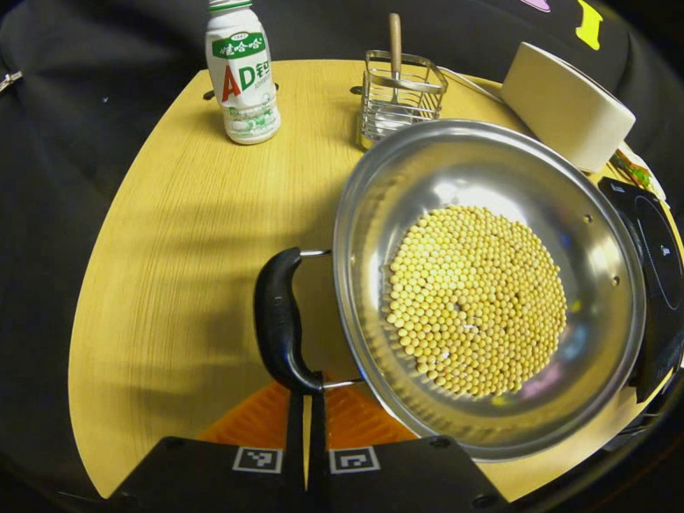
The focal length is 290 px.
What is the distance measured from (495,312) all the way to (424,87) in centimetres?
21.4

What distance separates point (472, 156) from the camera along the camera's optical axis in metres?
0.213

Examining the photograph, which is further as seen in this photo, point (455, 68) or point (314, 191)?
point (455, 68)

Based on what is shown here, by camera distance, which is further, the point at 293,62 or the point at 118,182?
the point at 118,182

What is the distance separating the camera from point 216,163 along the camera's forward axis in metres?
0.255

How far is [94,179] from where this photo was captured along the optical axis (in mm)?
412

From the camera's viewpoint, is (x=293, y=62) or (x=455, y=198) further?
(x=293, y=62)

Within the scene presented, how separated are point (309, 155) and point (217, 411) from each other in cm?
27.2

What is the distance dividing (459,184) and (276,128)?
7.76 inches

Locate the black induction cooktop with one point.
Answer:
(658, 277)

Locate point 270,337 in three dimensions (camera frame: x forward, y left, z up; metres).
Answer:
(0.113, 0.030, -0.039)

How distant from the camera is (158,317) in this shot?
17.7 cm

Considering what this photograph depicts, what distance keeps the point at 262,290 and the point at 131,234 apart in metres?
0.178

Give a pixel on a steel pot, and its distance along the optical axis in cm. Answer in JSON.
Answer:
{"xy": [448, 162], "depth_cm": 21.6}

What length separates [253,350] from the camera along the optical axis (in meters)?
0.177

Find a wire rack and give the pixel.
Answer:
(399, 97)

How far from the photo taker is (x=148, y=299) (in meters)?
0.182

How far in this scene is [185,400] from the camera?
0.151 m

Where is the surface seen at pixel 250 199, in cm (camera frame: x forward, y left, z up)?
(23.7, 8.0, 5.7)

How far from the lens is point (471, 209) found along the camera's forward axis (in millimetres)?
237

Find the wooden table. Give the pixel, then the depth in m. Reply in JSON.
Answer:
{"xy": [184, 232], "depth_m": 0.214}

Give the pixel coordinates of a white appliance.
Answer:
[567, 104]
